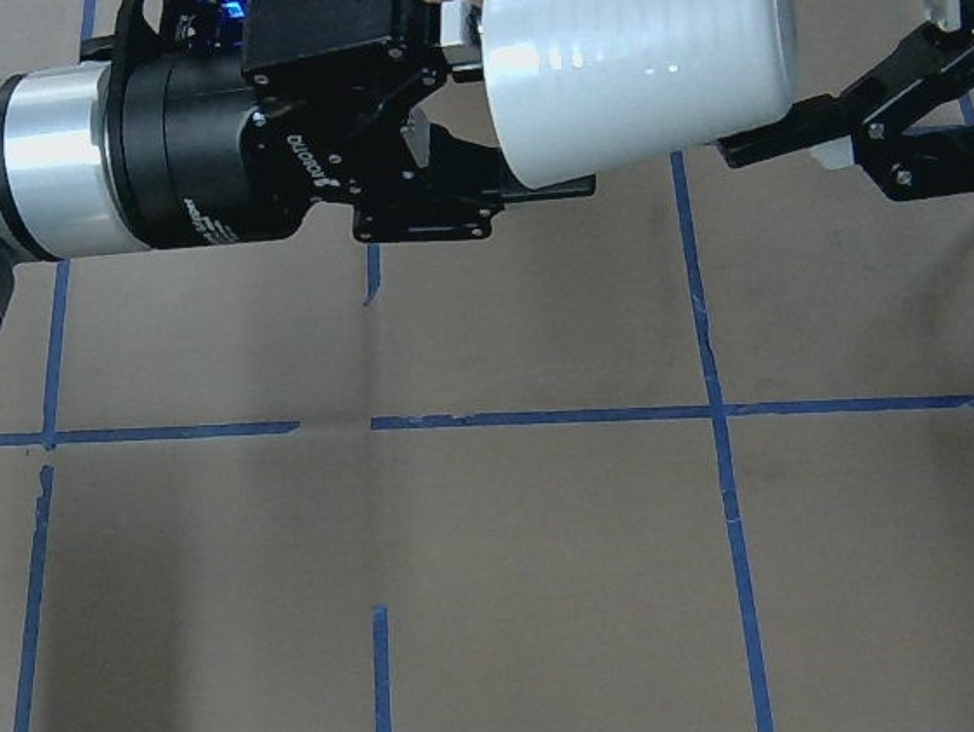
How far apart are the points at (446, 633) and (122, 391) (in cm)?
30.3
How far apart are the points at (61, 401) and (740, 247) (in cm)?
53.1
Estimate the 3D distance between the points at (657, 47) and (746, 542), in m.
0.541
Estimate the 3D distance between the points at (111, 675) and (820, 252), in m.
0.608
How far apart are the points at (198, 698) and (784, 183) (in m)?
0.596
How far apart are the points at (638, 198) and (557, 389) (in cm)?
17.9
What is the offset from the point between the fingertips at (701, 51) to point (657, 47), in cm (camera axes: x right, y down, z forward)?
-1.9, 0.6, -2.0
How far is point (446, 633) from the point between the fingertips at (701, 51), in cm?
51.1
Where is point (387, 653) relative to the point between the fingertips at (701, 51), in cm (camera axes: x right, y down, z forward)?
-8.4, 26.2, 43.4
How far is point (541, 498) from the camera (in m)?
0.854
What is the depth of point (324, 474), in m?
0.868
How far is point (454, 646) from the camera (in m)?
0.813
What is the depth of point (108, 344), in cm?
92.2
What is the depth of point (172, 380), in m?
0.906
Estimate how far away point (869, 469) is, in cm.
84.9
